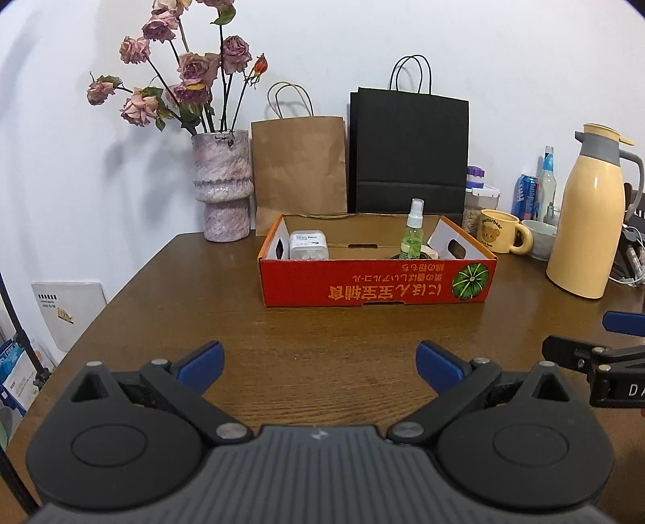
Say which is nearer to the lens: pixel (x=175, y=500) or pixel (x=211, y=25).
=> Pixel (x=175, y=500).
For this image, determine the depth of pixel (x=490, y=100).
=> 61.5 centimetres.
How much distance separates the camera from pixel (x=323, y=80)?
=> 59.9 centimetres.
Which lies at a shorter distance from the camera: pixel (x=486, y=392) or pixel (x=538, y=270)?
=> Pixel (x=486, y=392).
